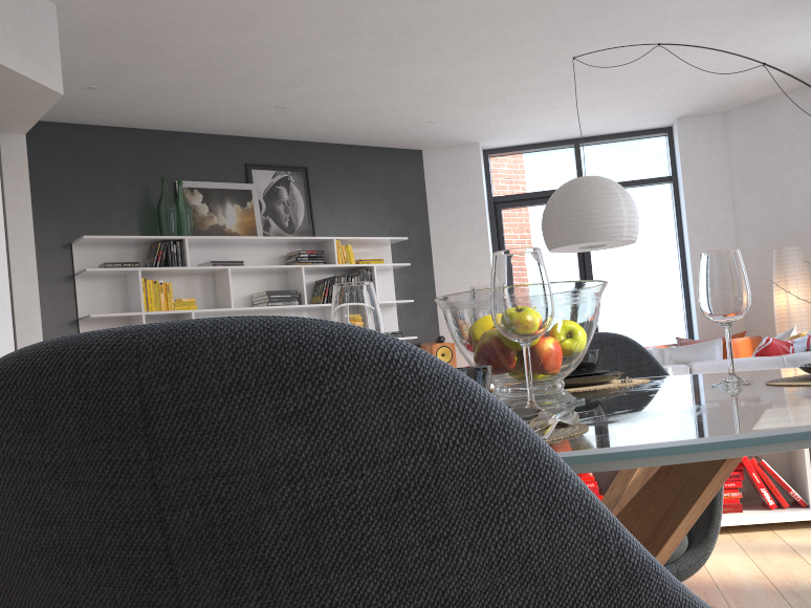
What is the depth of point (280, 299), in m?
8.079
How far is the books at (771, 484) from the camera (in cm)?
409.1
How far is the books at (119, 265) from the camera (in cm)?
729.1
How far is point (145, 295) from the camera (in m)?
7.364
